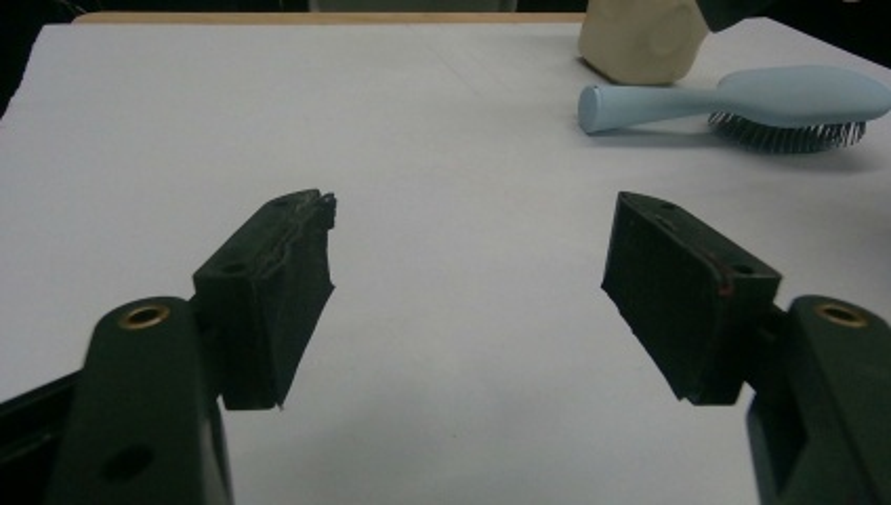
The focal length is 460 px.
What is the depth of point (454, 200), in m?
0.24
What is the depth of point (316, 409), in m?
0.15
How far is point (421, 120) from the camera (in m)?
0.30
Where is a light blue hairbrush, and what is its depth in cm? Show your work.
Pixel: (786, 110)
Edge pixels: (734, 72), (734, 139)
Size in pixels = 139 - 72 = 67 px
Actual size ~ 4.8 cm
Depth = focal length * actual size / size in pixels = 460 * 4.8 / 67 = 33.0 cm
